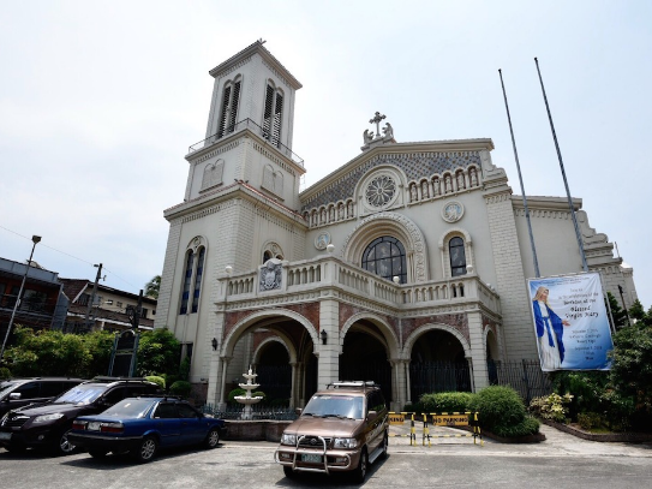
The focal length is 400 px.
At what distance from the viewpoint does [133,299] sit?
40538 millimetres

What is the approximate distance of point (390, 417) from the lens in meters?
13.6

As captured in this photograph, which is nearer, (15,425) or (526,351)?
(15,425)

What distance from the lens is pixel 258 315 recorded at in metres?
16.0

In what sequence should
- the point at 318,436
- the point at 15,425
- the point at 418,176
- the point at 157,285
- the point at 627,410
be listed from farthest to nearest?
1. the point at 157,285
2. the point at 418,176
3. the point at 627,410
4. the point at 15,425
5. the point at 318,436

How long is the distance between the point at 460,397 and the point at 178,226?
1910cm

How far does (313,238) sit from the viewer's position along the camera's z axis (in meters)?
26.5

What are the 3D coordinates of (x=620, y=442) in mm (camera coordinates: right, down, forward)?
(8814, 5935, 11642)

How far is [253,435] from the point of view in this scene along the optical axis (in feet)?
39.5

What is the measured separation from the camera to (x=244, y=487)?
693 centimetres

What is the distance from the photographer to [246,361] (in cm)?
2031

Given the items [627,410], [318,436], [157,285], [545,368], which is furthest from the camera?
[157,285]

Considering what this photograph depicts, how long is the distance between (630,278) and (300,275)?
23722mm

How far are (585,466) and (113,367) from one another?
19.2 m

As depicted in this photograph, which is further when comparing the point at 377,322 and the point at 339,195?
the point at 339,195

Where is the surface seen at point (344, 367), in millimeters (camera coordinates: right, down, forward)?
(961, 6460, 21058)

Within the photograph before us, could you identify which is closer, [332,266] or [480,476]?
[480,476]

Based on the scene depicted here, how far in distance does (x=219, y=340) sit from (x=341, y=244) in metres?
10.5

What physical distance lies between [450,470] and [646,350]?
8111 mm

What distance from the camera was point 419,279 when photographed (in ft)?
70.4

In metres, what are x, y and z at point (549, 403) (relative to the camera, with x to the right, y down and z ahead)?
(8.04, 5.70, 14.08)

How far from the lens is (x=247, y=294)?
54.3 feet

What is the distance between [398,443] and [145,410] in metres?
6.85
